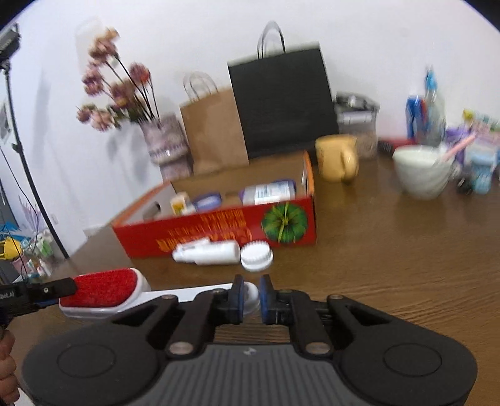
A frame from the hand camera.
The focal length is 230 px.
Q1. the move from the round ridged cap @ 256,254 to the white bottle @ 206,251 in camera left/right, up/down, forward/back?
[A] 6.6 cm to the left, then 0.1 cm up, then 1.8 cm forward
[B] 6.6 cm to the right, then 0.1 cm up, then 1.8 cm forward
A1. A

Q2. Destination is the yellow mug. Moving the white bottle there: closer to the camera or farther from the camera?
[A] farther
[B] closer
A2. A

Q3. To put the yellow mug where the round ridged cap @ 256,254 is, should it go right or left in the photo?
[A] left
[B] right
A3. A

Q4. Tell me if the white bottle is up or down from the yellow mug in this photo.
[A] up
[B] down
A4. B

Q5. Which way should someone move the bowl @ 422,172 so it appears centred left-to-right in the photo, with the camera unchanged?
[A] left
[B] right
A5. A

